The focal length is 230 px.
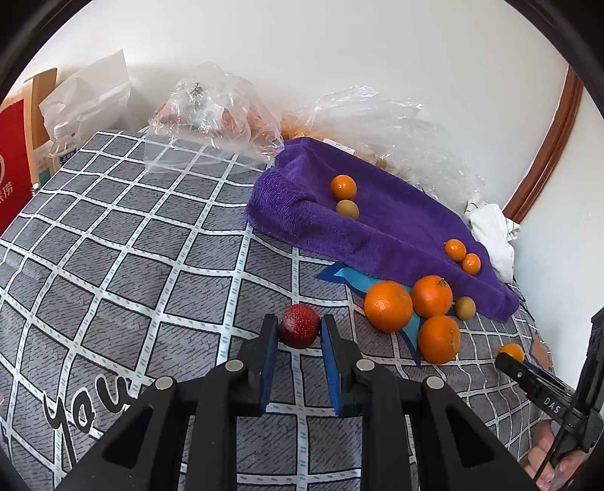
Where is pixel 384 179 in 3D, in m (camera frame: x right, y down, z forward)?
(0.142, -0.136, 0.345)

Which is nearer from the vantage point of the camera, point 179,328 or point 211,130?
point 179,328

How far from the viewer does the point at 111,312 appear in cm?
10.0

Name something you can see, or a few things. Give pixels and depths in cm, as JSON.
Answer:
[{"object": "red fruit", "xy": [300, 326], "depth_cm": 11.0}, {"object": "checked cloth", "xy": [124, 241], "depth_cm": 13.3}]

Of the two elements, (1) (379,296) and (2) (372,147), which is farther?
(2) (372,147)

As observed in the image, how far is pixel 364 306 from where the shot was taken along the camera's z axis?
0.169 metres

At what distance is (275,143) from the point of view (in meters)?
0.245

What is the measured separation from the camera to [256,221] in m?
0.177

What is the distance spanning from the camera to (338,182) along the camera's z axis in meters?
0.256

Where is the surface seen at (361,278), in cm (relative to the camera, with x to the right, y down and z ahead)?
(5.5, 1.4, 19.9)

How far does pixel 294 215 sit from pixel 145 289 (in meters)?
0.115

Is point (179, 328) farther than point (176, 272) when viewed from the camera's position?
No

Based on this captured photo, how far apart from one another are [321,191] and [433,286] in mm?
151

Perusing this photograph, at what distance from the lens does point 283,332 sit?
0.114 meters

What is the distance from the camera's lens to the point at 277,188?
0.164 metres

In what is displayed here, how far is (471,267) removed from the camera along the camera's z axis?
0.900 feet

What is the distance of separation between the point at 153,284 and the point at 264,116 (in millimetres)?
280

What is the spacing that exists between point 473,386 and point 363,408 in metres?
0.189
